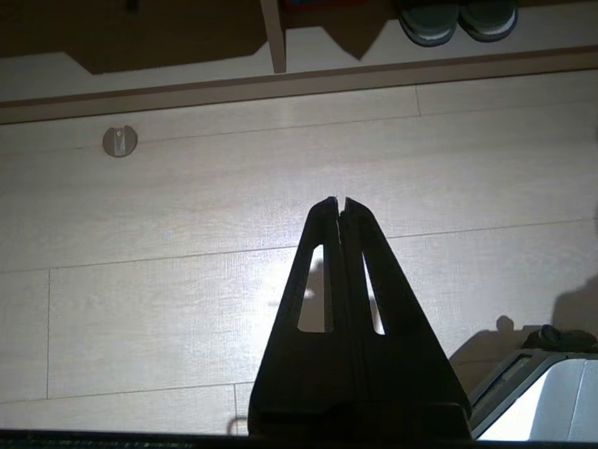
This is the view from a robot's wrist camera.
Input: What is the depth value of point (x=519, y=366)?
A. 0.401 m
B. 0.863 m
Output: A.
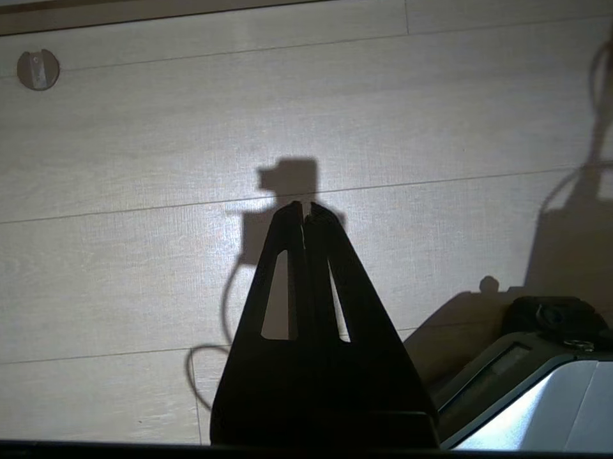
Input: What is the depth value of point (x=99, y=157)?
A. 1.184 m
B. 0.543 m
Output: B.
